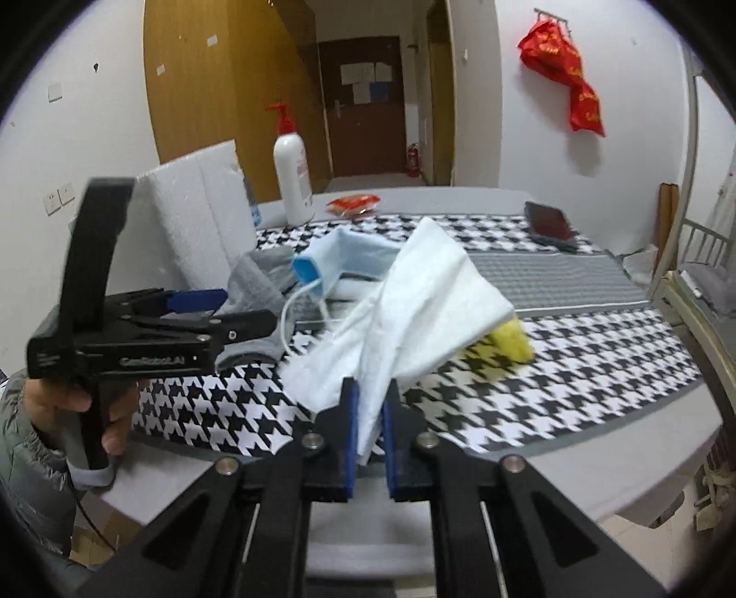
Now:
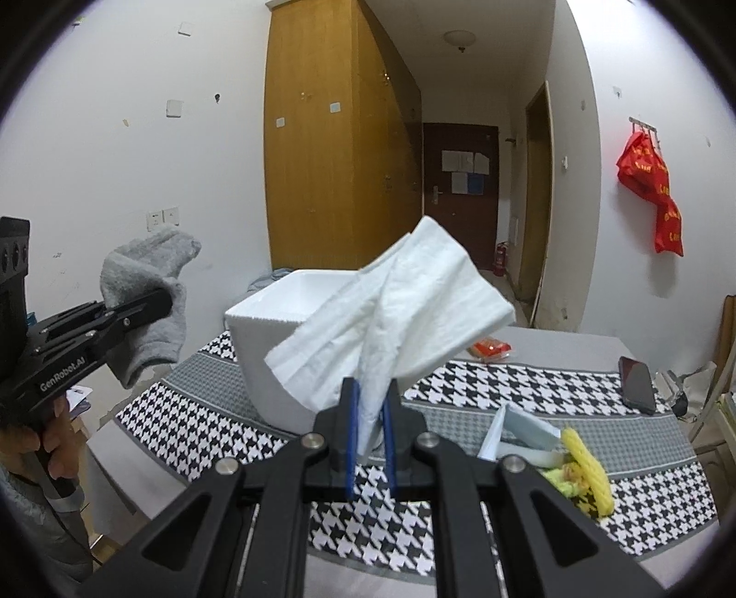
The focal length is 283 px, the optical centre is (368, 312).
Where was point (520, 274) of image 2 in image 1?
[434, 169]
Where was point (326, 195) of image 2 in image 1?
[212, 125]
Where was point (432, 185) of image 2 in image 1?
[332, 99]
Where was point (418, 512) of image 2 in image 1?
[246, 373]
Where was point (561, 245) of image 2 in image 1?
[468, 133]
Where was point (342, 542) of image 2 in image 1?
[169, 421]
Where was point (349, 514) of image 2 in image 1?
[178, 388]
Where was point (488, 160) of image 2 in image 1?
[390, 67]
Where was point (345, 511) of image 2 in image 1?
[175, 386]
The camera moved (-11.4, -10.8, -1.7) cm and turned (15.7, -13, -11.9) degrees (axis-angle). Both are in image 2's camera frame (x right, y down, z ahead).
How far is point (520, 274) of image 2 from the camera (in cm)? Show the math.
In image 1: (434, 169)
Lens distortion: too large to triangulate
Depth: about 261.1 cm
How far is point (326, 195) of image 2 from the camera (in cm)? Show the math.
In image 1: (212, 125)
Lens distortion: too large to triangulate
Depth: about 146.1 cm
